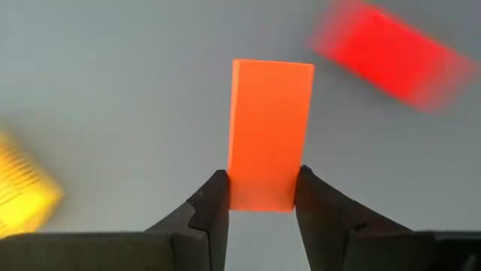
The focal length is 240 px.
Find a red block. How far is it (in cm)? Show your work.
Position in the image: (411, 66)
Endpoints: (331, 19), (453, 91)
Size in pixels = √((453 − 331)² + (91 − 19)²) = 142 px
Physical size ≈ 8.2 cm
Depth = focal length × physical size ÷ size in pixels = 240 × 8.2 ÷ 142 = 13.9 cm
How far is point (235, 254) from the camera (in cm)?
24.5
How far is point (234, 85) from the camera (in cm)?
9.5
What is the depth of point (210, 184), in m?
0.09
